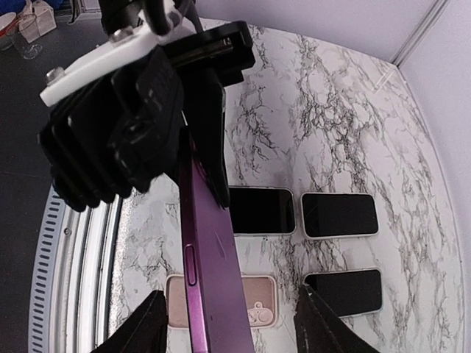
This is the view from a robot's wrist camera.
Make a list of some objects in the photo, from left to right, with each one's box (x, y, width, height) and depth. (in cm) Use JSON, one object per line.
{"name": "black smartphone", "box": [230, 187, 65, 48], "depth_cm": 36.9}
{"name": "black smartphone", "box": [302, 193, 76, 46], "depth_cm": 37.9}
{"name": "black smartphone", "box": [305, 269, 77, 48], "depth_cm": 33.0}

